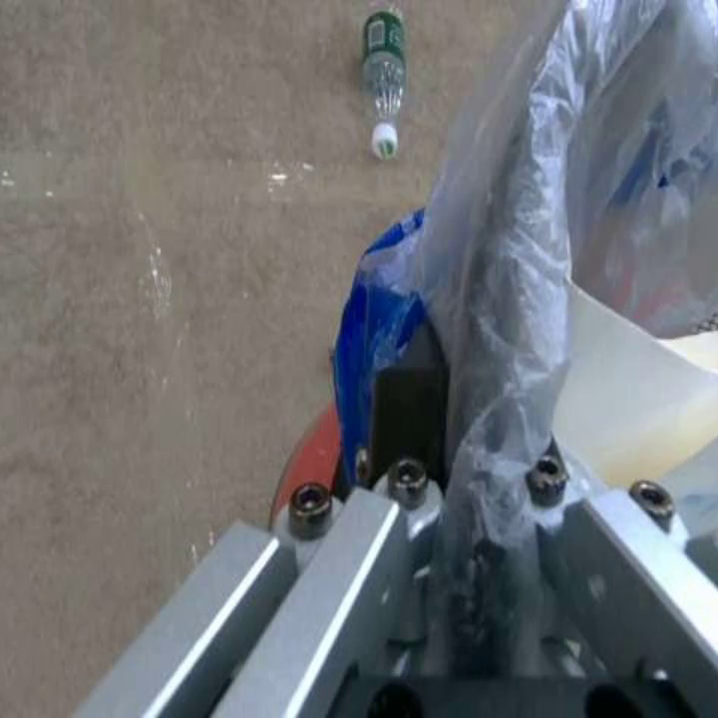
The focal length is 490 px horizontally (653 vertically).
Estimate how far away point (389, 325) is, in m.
0.129
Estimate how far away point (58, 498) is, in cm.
38.9
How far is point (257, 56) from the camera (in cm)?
61.9
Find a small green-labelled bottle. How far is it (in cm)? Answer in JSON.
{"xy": [384, 79], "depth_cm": 63.8}
